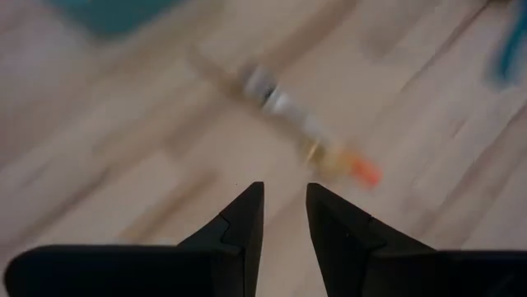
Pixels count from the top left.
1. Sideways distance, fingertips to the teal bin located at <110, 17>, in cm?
Left 15.0 cm.
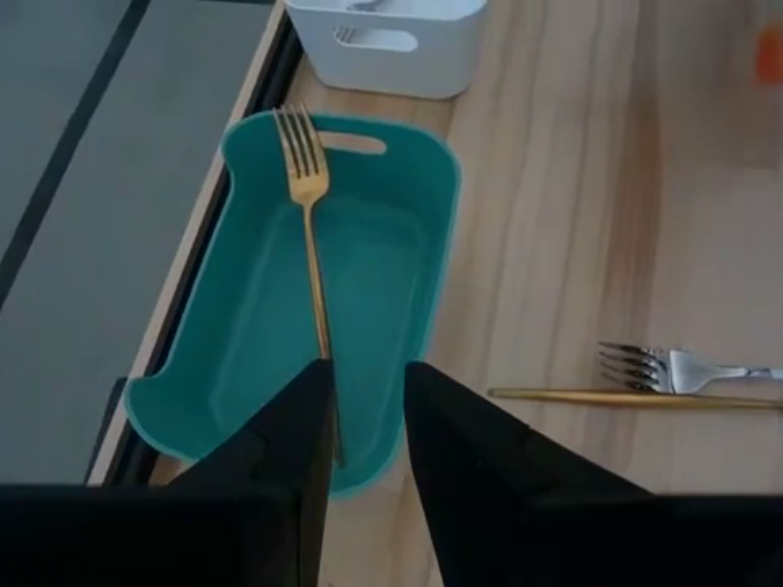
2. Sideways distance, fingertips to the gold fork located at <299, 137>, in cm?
Left 2.9 cm.
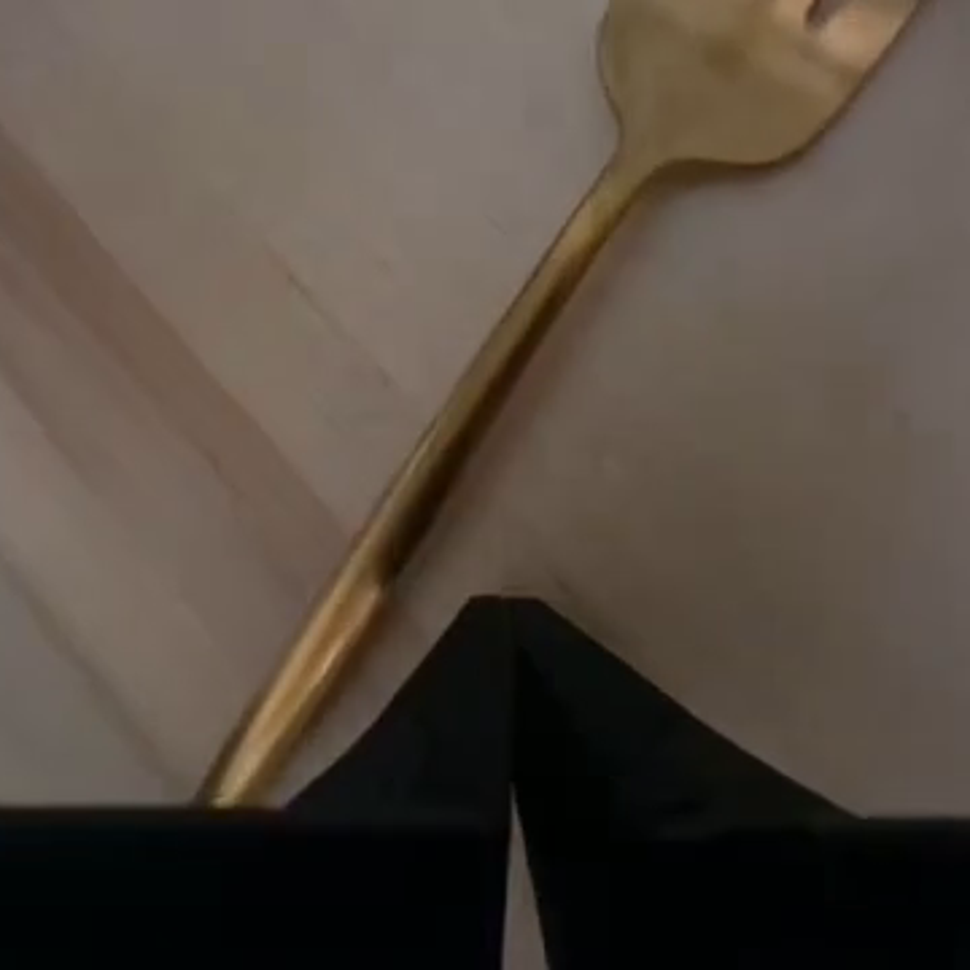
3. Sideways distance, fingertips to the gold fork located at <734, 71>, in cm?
Right 2.0 cm.
